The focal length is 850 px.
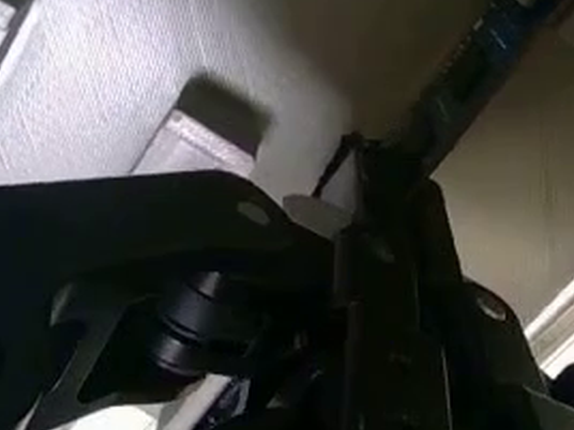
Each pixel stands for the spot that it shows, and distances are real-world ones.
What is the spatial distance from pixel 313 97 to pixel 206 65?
0.067 feet

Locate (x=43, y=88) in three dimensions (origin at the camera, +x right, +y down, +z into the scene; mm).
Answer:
(-44, -23, 160)

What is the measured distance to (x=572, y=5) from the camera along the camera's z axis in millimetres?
129

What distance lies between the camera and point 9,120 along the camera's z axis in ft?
0.533

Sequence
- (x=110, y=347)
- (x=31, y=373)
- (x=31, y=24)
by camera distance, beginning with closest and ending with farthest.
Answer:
1. (x=31, y=373)
2. (x=110, y=347)
3. (x=31, y=24)

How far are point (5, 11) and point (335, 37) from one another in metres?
0.057

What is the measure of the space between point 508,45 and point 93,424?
134 millimetres

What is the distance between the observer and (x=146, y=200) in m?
0.107

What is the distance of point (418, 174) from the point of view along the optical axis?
0.494 feet

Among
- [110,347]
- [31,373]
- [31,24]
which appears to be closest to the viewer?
[31,373]

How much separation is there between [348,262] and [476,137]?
56mm

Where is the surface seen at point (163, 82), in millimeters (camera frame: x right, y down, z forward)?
(-22, -24, 158)

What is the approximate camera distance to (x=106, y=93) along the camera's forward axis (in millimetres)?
160

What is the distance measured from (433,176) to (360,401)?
0.088 meters

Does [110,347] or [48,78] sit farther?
[48,78]

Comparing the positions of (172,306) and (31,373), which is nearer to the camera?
(31,373)

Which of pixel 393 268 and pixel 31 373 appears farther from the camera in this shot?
pixel 393 268

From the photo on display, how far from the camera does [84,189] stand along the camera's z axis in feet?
0.332

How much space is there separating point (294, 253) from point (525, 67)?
66 millimetres

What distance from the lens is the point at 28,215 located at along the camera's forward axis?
94mm

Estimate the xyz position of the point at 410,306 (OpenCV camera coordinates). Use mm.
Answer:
(16, 12, 109)

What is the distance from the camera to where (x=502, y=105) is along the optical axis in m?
0.157

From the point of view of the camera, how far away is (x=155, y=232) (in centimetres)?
10.2
